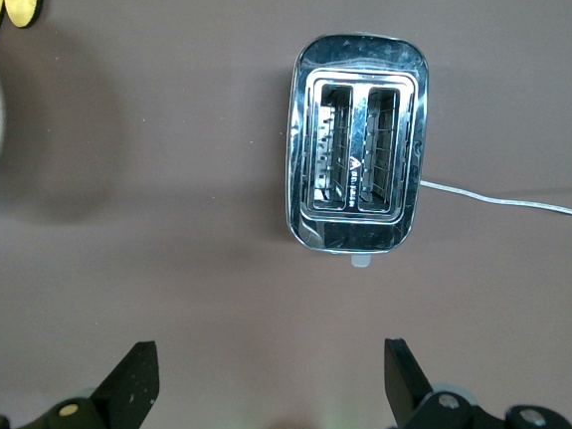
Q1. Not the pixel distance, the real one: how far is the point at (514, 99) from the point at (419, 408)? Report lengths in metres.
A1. Approximately 0.619 metres

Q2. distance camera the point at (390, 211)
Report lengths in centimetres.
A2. Approximately 44.9 centimetres

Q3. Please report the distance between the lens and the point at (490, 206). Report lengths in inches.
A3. Approximately 24.3 inches

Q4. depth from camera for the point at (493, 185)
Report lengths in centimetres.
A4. Approximately 61.0 centimetres

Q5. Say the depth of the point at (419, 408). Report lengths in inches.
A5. Approximately 4.2 inches

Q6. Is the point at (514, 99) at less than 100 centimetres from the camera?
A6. Yep

